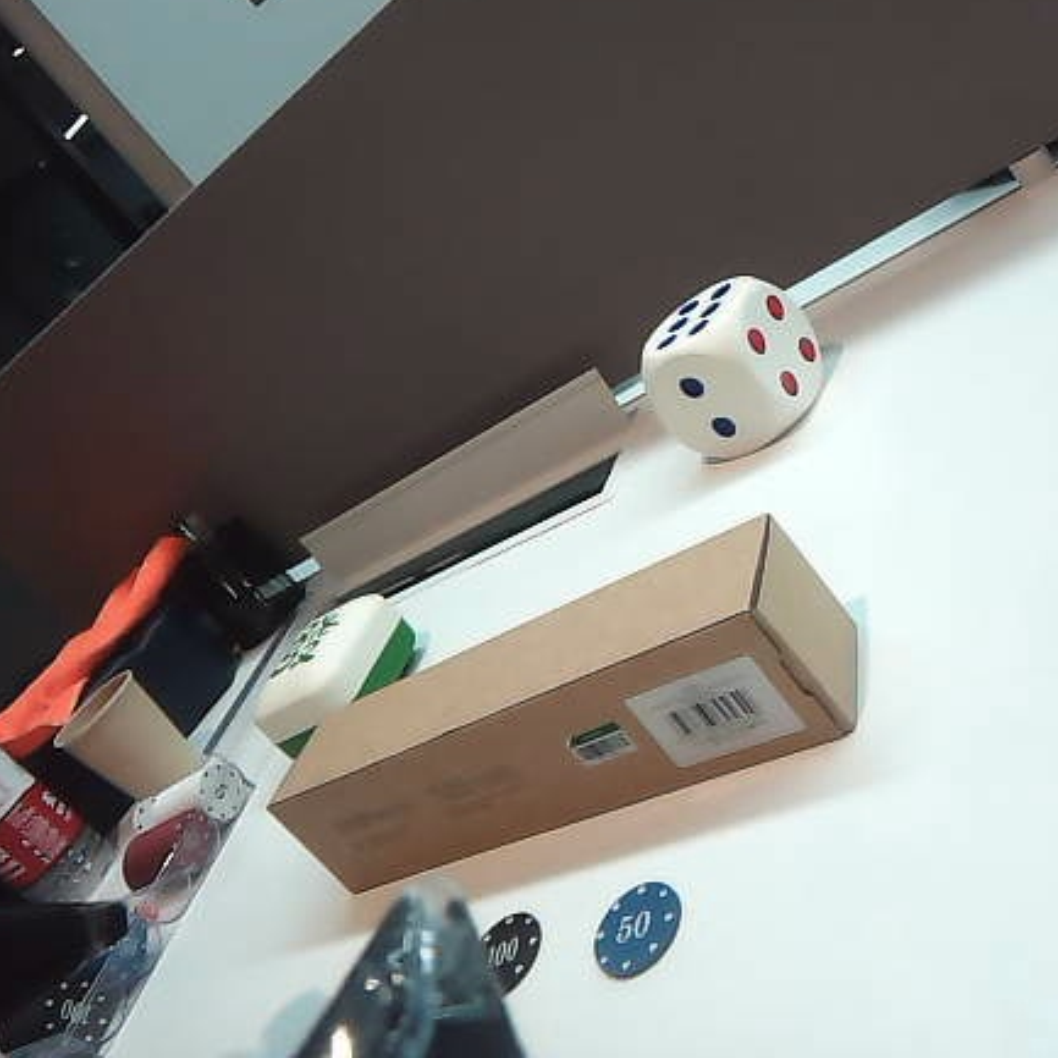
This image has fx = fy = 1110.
**Question:** Estimate depth: the black chip at x=514, y=949. Answer in a sentence.
**Answer:** That's 45.0cm.

**Question:** I'm curious how wide the box is. Tell me briefly.
**Answer:** Best guess: 9.0cm.

**Question:** 20cm wide hole, the large die pass or not
**Answer:** Yes

